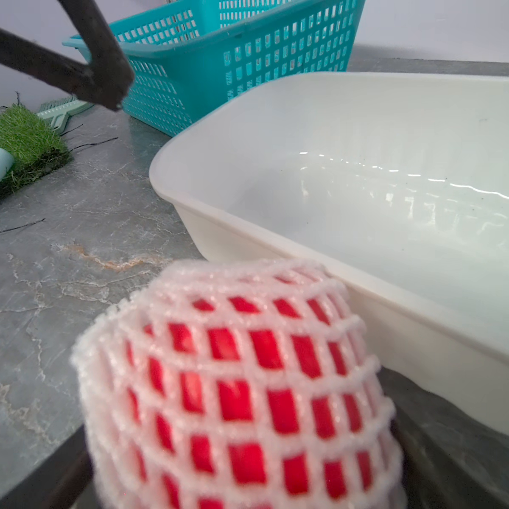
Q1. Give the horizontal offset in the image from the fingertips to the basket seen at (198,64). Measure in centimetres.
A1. Left by 3.7 cm.

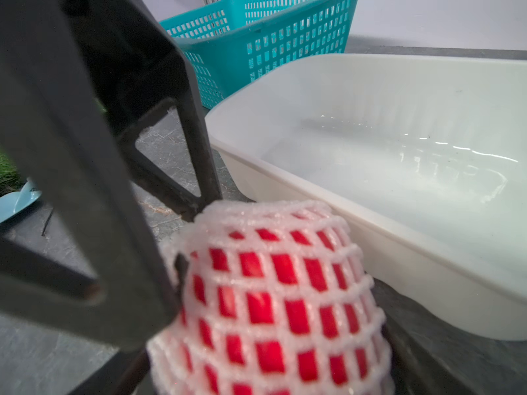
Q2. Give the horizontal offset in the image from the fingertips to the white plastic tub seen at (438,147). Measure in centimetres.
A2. Right by 13.6 cm.

